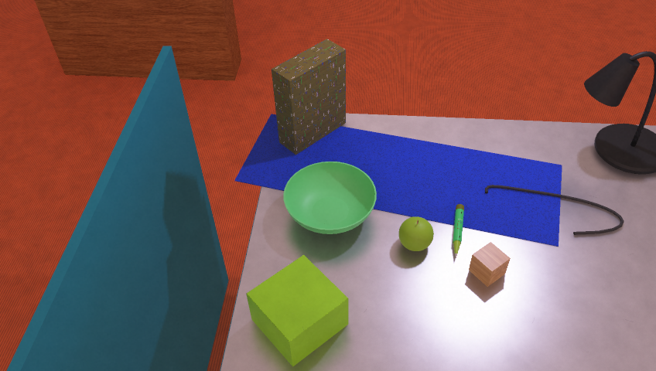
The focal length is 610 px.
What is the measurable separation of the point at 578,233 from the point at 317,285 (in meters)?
0.55

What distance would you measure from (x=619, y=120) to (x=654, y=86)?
1.51 m

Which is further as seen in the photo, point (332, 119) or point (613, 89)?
point (332, 119)

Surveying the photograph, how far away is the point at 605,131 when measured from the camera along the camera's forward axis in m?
1.42

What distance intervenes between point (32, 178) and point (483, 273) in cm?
201.1

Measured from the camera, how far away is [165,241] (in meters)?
1.45

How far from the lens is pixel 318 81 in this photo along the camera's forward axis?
1.32 meters

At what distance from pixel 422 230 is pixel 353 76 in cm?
184.0

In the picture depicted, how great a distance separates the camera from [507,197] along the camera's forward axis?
51.27 inches

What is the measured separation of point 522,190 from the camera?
4.295ft

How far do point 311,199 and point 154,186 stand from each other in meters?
0.36

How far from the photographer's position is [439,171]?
4.460 feet

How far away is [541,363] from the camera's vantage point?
104.2 cm

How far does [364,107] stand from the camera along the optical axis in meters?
2.75

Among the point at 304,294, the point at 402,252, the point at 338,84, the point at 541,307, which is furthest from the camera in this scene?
the point at 338,84

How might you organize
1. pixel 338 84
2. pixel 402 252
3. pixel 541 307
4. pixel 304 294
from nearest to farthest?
pixel 304 294, pixel 541 307, pixel 402 252, pixel 338 84

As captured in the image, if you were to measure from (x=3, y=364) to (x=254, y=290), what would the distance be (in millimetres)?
1296

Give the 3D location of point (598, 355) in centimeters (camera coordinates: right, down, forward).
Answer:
(46.5, 29.4, 104.9)

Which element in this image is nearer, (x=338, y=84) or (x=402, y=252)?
(x=402, y=252)

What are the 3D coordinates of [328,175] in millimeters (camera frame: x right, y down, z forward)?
(1, -21, 1320)

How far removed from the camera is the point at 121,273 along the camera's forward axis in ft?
3.94

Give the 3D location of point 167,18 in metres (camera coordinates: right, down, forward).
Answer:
(-0.705, -0.736, 2.677)
